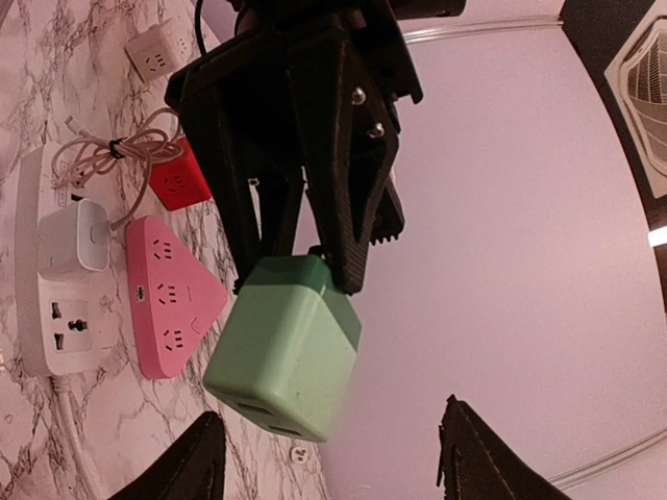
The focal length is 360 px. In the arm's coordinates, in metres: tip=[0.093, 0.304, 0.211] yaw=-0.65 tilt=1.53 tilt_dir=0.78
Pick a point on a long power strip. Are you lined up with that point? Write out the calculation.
Long power strip: at (56, 322)
Where the gripper would land, going straight down: (324, 430)
Offset right in the picture ≈ -0.006 m
Offset up in the picture ≈ 0.074 m
Picture right, in the arm's axes = (cos(yaw), sin(yaw)) = (cos(-0.65), sin(-0.65)) = (0.796, -0.605)
Picture up, in the arm's axes = (-sin(yaw), cos(yaw)) = (0.605, 0.796)
Move = offset right × picture right + offset up × picture up = -0.006 × (0.796, -0.605) + 0.074 × (0.605, 0.796) = (0.040, 0.063) m
Target = tip + move = (0.093, 0.304) + (0.040, 0.063) = (0.133, 0.367) m
Length of the move = √(0.040² + 0.063²) = 0.075 m
Lined up (within 0.02 m)? 0.075 ≥ 0.02, so no
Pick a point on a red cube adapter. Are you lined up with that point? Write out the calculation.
Red cube adapter: at (179, 184)
Where the gripper would land, going straight down: (324, 430)
Offset right in the picture ≈ 0.006 m (measured in the arm's xy plane; from this camera angle, the point appears left of the landing spot)
Offset up in the picture ≈ 0.292 m
Picture right, in the arm's axes = (cos(yaw), sin(yaw)) = (cos(-0.65), sin(-0.65)) = (0.796, -0.605)
Picture up, in the arm's axes = (-sin(yaw), cos(yaw)) = (0.605, 0.796)
Move = offset right × picture right + offset up × picture up = 0.006 × (0.796, -0.605) + 0.292 × (0.605, 0.796) = (0.181, 0.229) m
Target = tip + move = (0.093, 0.304) + (0.181, 0.229) = (0.274, 0.533) m
Length of the move = √(0.181² + 0.229²) = 0.292 m
Lined up (within 0.02 m)? 0.292 ≥ 0.02, so no
